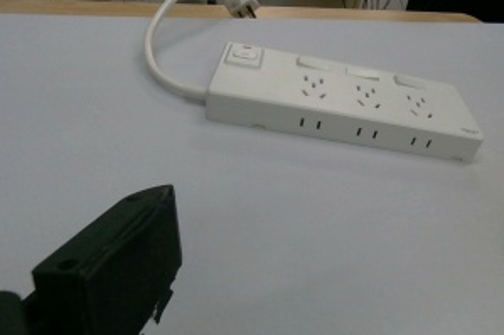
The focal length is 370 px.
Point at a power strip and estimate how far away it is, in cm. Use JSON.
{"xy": [282, 91], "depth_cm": 27.6}
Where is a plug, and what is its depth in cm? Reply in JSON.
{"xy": [241, 4], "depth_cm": 43.8}
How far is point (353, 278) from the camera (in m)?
0.196
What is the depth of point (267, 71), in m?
0.294
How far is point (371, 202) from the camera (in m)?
0.243
